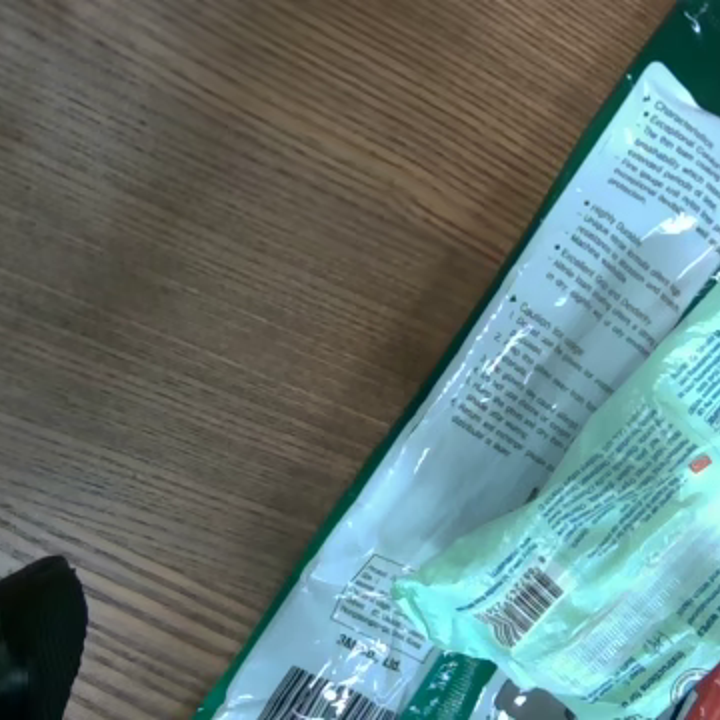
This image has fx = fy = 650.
Is the pale green packet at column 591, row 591 at a distance of less than 200mm from the tips of the gripper fingers? yes
